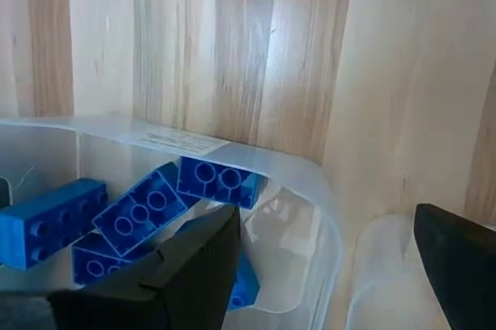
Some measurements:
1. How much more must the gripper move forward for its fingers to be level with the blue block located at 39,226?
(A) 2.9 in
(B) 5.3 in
(A)
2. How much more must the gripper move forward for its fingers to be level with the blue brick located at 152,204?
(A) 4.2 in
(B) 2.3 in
(A)
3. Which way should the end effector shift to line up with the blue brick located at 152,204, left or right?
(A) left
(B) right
(A)
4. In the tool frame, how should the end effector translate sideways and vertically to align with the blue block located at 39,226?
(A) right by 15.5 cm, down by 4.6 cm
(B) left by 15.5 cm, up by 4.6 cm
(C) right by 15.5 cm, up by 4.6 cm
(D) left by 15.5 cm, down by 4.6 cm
(D)
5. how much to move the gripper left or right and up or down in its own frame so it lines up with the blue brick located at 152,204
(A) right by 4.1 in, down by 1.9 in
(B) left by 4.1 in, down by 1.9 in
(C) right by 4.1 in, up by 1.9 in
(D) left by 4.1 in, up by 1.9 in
(B)
